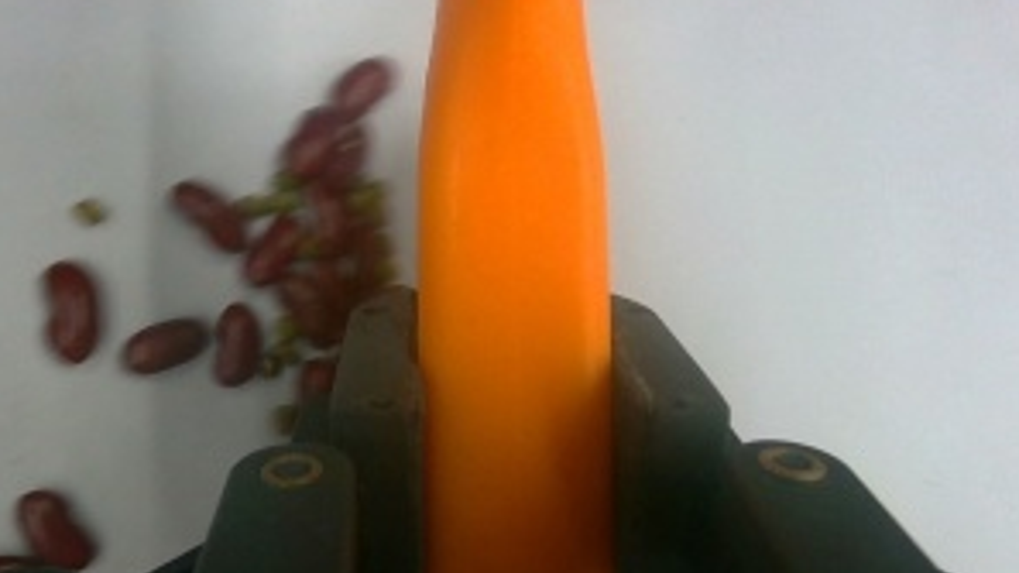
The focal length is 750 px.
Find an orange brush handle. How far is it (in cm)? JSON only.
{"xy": [516, 252], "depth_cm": 6.9}
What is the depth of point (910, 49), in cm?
24.3
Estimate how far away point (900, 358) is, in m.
0.235
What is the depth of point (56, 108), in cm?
12.6
